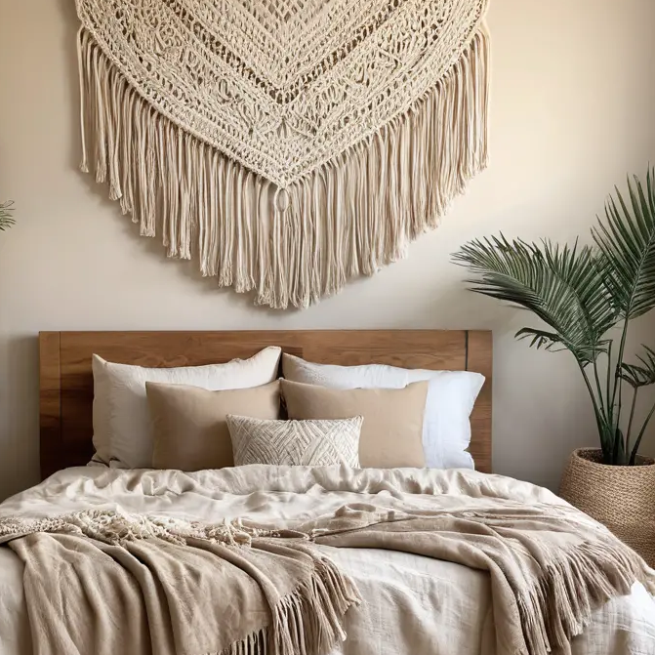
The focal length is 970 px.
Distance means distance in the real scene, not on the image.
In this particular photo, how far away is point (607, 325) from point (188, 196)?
1.57 m

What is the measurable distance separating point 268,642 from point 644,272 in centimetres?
197

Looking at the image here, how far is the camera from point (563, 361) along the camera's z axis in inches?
147

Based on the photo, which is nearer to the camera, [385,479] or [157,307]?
[385,479]

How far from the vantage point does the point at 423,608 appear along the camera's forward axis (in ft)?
6.86

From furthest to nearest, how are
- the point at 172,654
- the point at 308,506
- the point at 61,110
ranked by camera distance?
the point at 61,110 > the point at 308,506 > the point at 172,654

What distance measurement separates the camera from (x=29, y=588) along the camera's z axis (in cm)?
200

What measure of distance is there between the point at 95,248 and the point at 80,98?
0.56m

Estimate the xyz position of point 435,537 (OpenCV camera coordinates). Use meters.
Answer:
(0.25, 0.48, 2.22)

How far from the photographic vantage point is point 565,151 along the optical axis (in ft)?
12.3

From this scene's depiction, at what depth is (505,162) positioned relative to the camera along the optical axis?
3.72 m

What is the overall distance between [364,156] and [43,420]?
5.12 ft

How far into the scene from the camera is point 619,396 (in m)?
3.53

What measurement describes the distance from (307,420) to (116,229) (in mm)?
1103

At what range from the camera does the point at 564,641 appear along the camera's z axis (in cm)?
209

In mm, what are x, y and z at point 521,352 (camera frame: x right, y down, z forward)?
(736, 97, 3730)

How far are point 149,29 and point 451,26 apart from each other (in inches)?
44.1

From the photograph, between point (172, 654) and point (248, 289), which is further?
point (248, 289)

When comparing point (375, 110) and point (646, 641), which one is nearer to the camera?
point (646, 641)

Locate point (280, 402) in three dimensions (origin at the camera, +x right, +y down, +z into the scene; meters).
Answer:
(-0.17, 0.27, 3.42)

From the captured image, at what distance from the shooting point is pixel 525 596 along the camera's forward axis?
210cm

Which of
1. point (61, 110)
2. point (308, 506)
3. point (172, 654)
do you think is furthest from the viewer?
point (61, 110)

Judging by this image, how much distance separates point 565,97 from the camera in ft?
12.2
